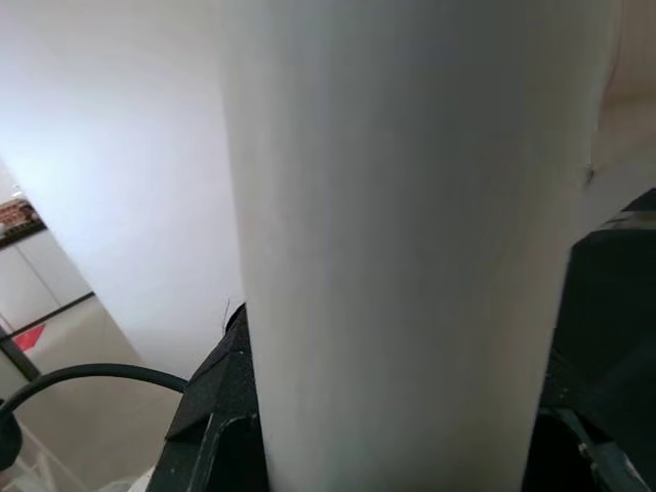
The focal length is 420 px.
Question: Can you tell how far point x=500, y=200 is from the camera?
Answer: Looks like 4.7 cm.

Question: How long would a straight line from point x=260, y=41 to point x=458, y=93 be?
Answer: About 2.3 cm apart.

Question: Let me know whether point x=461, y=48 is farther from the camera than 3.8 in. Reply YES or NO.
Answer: NO.

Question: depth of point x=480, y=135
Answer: Estimated at 4.3 cm.

